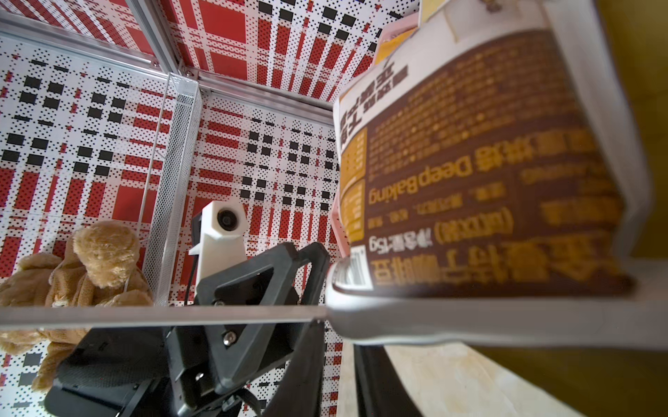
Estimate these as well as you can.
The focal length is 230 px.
right of the claw: the plush toy at (96, 277)? Answer in JSON. Answer: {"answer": false}
What's the range from the camera to the plush toy at (96, 277)? Report lengths in centimeters. Answer in JSON. Answer: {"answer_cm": 34.9}
